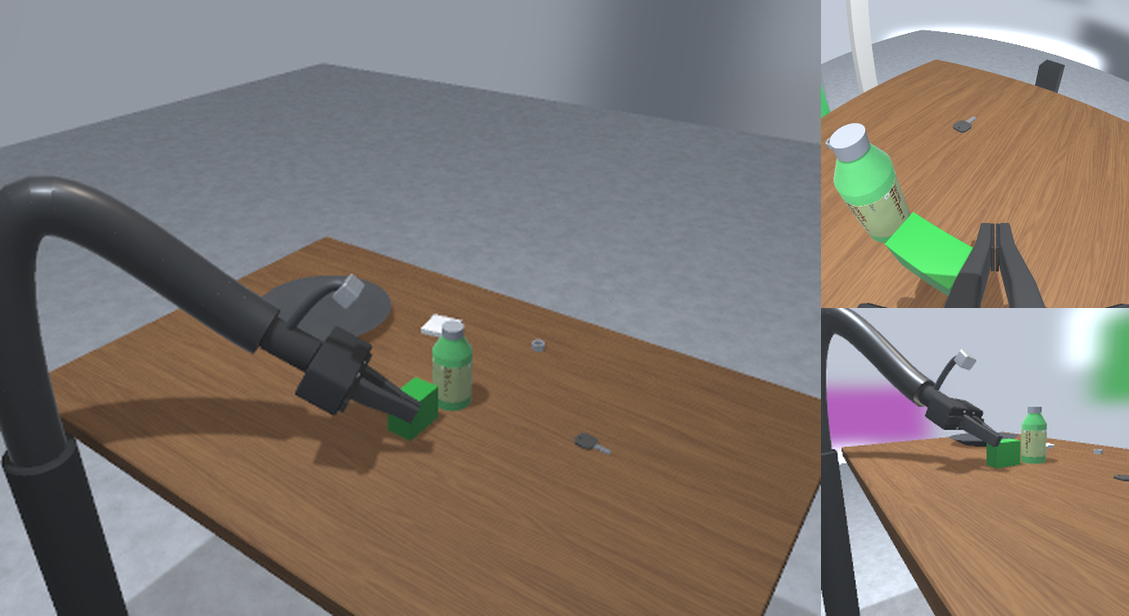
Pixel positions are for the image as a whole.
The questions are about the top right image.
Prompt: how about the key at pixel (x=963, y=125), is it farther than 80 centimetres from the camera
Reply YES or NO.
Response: NO

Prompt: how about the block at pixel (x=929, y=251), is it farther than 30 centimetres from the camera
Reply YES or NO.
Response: NO

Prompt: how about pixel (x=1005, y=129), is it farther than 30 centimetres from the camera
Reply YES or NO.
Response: YES

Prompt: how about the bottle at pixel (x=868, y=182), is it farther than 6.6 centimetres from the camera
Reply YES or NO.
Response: YES

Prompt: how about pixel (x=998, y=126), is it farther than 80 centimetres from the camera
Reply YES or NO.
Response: NO

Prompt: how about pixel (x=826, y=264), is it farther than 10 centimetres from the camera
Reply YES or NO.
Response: YES

